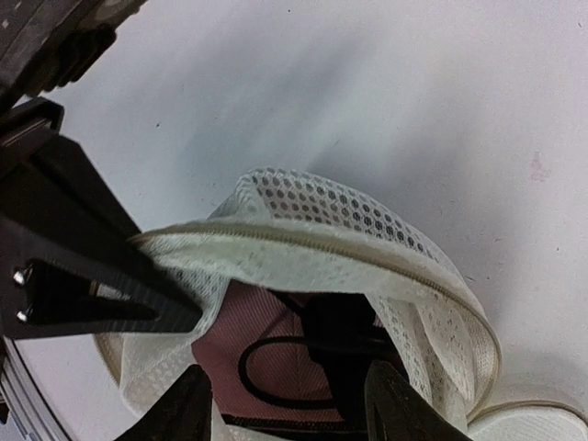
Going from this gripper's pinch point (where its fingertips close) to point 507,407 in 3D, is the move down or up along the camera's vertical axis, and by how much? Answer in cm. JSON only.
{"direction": "down", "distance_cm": 5.8}

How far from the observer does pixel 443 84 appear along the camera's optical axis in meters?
0.19

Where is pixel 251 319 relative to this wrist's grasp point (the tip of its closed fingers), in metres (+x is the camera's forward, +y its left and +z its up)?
(0.068, 0.020, -0.001)

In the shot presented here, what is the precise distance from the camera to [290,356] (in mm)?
158

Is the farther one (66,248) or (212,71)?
(212,71)

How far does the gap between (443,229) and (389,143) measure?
0.06 m

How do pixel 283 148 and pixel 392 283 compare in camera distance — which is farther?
pixel 283 148

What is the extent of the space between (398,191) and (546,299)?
115 millimetres

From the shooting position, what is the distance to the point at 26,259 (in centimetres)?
6.6

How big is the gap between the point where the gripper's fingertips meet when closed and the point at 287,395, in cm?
7.5

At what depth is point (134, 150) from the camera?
260 millimetres

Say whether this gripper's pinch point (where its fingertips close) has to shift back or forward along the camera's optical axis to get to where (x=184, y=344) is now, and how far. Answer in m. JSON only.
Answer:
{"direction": "forward", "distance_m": 0.022}

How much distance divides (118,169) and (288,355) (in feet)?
0.73

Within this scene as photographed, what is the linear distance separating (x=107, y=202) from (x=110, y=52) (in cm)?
35.7

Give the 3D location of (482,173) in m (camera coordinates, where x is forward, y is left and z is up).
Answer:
(0.167, -0.119, 0.029)

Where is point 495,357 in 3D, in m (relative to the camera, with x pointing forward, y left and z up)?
(0.140, -0.117, -0.077)

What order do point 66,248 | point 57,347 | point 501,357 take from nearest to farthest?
point 66,248
point 501,357
point 57,347

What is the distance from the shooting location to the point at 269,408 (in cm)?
15.2

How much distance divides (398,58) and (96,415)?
394mm

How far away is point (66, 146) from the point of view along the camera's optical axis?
8.7cm

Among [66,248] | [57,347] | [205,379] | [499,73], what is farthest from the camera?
[57,347]

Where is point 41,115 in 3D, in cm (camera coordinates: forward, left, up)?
(9.7, 10.1, 4.3)

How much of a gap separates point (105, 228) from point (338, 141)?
155mm

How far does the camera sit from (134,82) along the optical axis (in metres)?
0.29

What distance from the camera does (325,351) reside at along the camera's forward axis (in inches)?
6.05

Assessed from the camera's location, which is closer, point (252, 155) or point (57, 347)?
point (252, 155)

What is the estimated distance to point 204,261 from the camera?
9.1 cm
